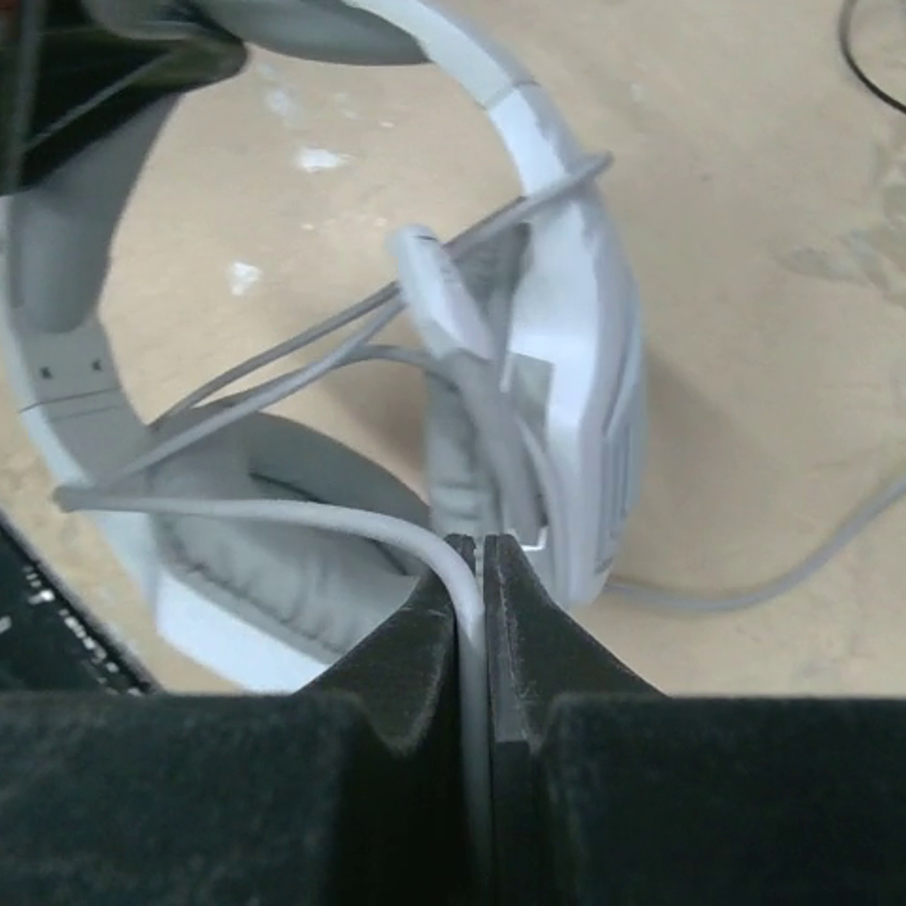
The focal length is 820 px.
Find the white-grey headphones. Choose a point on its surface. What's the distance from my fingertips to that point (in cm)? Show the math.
Where the fingertips would meet: pixel (480, 550), depth ≈ 15.0 cm
White-grey headphones: pixel (265, 589), depth ≈ 21.6 cm
Forward = object depth - fingertip depth = 21.6 - 15.0 = 6.6 cm
Right of the fingertips ≈ -5.7 cm
Down from the fingertips ≈ 1.7 cm
Distance = √(forward² + right² + down²) = √(6.6² + (-5.7)² + 1.7²) = 8.9 cm
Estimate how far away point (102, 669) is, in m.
0.42
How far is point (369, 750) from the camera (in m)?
0.04
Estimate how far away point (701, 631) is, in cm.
38.3
